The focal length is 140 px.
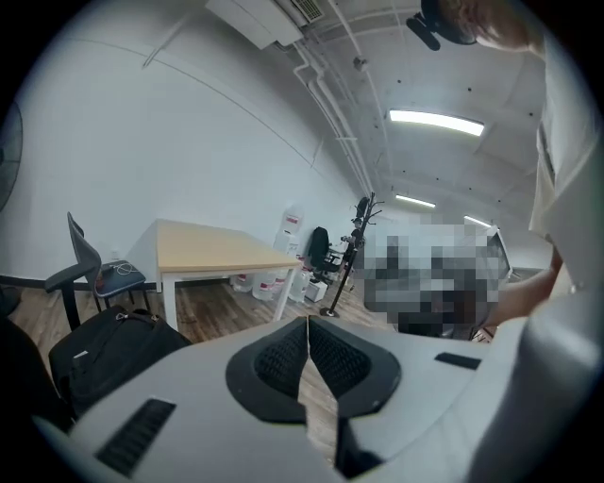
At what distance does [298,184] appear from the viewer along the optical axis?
2.297m

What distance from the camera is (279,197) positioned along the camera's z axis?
81.99 inches

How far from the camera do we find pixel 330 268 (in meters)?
2.794

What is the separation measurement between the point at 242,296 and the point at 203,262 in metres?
1.211

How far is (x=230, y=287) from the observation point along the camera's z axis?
1.731m

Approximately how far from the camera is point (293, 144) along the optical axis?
1.928 meters

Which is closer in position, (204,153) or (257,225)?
(204,153)

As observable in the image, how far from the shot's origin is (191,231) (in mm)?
992

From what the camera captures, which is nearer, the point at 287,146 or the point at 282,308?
the point at 282,308

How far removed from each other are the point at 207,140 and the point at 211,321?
5.780ft

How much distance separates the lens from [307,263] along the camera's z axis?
3.191 metres

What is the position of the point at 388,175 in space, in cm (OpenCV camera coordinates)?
(280.9, -228.2, 412.6)

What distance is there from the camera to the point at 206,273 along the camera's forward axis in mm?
624

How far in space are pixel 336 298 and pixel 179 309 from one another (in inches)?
71.08

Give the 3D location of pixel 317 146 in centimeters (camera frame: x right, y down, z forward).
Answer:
(23.7, -179.7, 233.1)

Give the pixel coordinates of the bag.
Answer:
(108, 348)

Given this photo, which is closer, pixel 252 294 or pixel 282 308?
pixel 282 308

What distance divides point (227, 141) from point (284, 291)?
1.679m
